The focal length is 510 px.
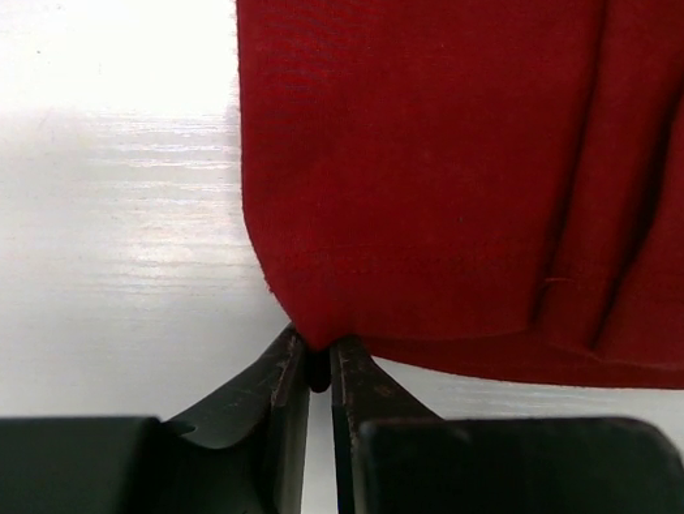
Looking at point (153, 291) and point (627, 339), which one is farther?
point (153, 291)

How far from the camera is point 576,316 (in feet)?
0.42

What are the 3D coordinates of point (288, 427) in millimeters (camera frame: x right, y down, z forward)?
(-11, 35, 103)

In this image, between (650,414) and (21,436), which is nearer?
(21,436)

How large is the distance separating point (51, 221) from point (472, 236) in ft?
0.38

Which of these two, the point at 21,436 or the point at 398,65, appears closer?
the point at 21,436

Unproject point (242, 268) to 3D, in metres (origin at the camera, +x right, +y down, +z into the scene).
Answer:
(-0.028, 0.003, 0.145)

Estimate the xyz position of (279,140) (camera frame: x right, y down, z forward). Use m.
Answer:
(-0.016, -0.030, 0.131)

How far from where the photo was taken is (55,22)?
130mm

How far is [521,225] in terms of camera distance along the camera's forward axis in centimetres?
13.2

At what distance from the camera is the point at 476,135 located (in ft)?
0.43

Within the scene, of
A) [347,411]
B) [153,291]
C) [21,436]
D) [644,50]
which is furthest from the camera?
[153,291]

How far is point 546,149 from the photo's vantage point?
0.421ft

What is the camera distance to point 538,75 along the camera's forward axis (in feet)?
0.41

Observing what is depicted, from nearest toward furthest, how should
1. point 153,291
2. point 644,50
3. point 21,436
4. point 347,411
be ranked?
point 21,436
point 347,411
point 644,50
point 153,291

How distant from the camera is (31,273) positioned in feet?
0.48

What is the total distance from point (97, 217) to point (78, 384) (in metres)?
0.05

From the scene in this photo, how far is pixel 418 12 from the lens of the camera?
12.4cm

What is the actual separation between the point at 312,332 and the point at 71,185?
7.8 centimetres

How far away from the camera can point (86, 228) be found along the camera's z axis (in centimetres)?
14.3

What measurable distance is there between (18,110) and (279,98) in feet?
0.23

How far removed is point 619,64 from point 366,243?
0.07 meters

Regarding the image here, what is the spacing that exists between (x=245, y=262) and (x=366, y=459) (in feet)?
0.37
